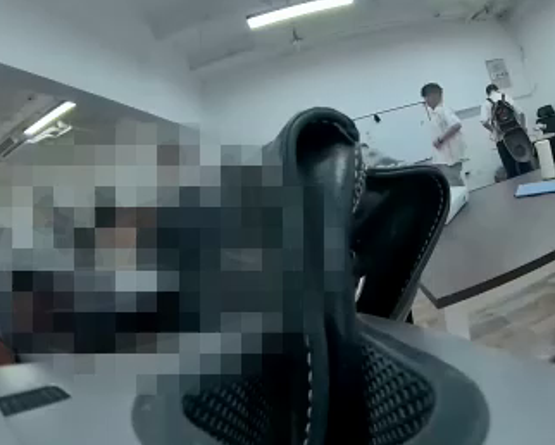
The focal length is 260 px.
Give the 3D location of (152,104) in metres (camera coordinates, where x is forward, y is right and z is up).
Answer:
(2.703, -1.465, 1.293)

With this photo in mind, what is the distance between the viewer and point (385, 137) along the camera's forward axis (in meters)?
3.67

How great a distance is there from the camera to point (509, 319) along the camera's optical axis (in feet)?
3.60

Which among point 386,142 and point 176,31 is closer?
point 176,31

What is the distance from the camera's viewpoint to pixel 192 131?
3814 millimetres

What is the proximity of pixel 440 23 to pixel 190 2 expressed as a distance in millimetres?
4135

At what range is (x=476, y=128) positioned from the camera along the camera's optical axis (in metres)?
3.49

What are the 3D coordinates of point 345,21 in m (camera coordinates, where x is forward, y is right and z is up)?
(3.269, 0.991, 3.150)

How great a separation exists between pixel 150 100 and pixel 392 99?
351.8 cm

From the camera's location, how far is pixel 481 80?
10.719 ft

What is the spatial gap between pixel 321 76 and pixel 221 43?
166.6cm

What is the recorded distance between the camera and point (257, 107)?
4.05 metres

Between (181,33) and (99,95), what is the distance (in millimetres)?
1828

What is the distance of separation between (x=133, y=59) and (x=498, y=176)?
5648 mm

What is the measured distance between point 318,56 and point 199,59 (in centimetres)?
194.7

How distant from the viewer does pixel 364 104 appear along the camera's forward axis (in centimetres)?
374.3

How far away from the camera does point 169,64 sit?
3.12 metres

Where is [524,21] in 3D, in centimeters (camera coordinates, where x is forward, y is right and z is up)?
(247.1, 426.3, 343.5)

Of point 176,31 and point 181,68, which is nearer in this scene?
point 176,31

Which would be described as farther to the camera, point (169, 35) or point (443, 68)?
point (443, 68)

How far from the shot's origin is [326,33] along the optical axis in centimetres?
349.9
